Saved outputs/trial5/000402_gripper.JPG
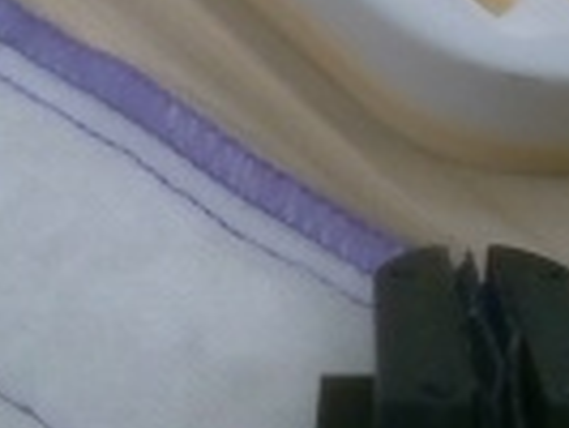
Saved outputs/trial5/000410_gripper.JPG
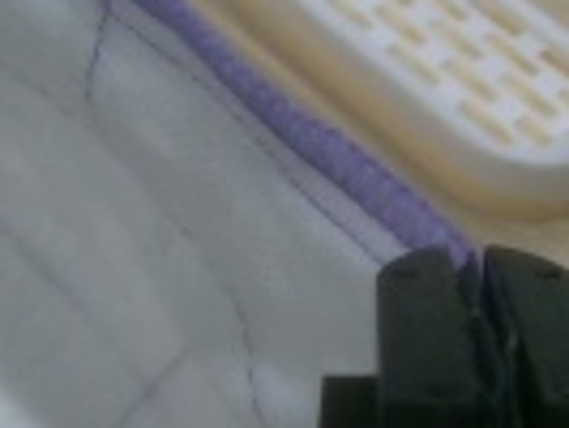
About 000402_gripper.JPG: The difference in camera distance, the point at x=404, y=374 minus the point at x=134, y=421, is -3.7 cm.
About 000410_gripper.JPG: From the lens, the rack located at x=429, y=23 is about 29.7 cm away.
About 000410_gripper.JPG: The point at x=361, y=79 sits 28.0 cm from the camera.
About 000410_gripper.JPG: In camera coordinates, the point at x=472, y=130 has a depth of 25.2 cm.
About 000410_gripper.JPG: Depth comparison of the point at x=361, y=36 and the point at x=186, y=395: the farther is the point at x=361, y=36.
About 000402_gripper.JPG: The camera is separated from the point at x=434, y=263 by 10.3 cm.
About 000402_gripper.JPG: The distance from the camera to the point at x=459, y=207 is 12.2 cm.
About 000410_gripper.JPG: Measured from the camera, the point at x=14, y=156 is 27.6 cm away.
